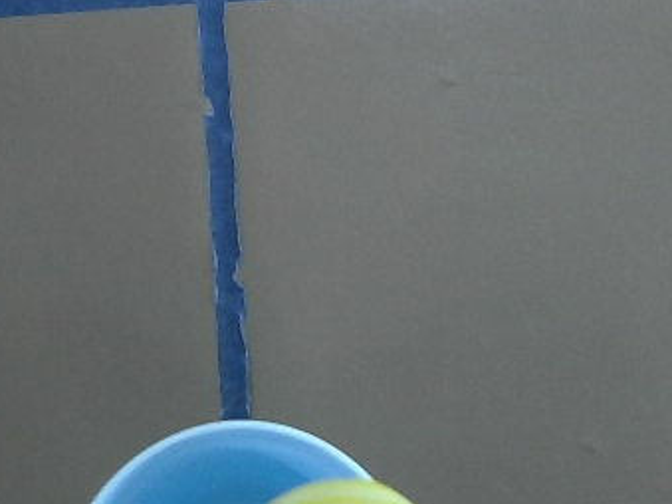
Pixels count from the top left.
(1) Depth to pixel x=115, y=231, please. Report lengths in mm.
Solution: 294 mm
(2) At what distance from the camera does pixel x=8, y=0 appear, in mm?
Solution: 308 mm
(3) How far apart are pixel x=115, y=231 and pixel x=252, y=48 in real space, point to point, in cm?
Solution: 7.9 cm
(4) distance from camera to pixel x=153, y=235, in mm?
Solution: 295 mm
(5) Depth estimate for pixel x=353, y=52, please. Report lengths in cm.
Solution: 31.4 cm
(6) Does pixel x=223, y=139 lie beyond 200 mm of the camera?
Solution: Yes
